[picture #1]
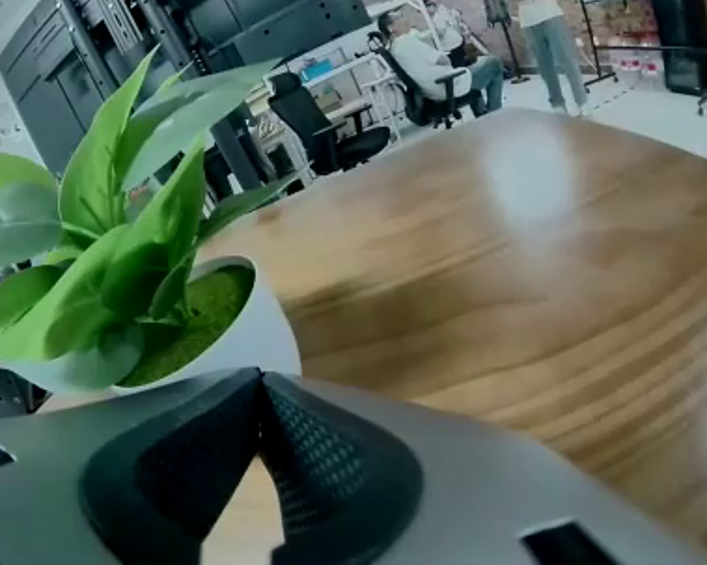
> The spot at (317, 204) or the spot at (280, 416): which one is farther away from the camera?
spot at (317, 204)
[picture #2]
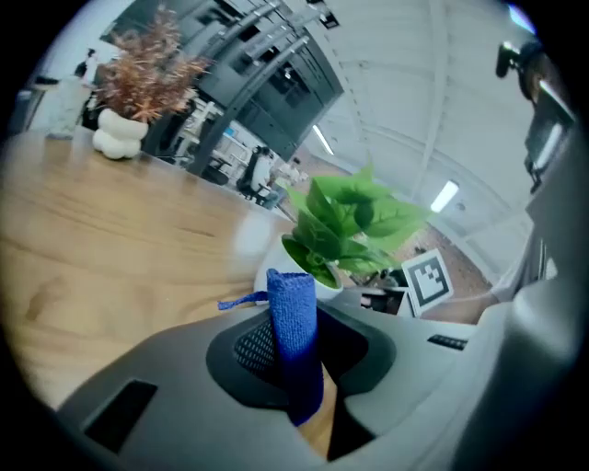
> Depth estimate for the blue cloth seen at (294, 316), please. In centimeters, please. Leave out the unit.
7.5
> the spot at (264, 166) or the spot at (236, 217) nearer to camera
spot at (236, 217)
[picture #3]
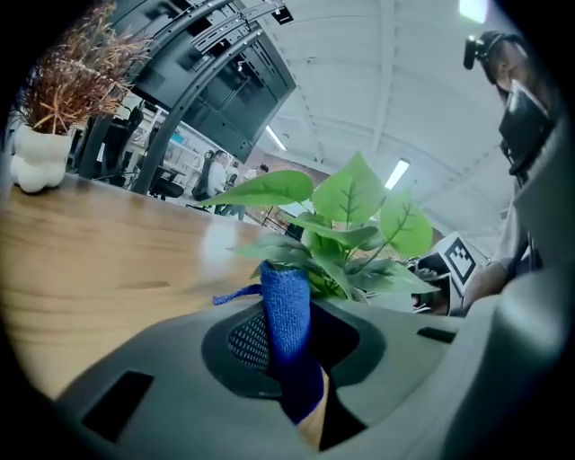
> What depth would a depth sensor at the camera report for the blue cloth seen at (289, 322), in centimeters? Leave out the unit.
7.8
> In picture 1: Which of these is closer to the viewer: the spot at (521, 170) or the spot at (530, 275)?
spot at (530, 275)
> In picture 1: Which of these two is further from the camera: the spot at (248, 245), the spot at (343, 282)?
spot at (248, 245)
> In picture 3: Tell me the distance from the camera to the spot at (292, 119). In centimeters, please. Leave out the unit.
261.6
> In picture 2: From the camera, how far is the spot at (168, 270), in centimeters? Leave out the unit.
10.9
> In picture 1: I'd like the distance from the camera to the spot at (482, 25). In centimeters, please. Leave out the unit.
240.6
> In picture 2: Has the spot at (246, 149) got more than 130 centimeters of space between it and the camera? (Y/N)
Y.
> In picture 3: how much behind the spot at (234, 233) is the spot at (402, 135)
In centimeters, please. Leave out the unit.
119.4
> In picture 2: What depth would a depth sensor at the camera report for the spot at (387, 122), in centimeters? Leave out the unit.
178.7
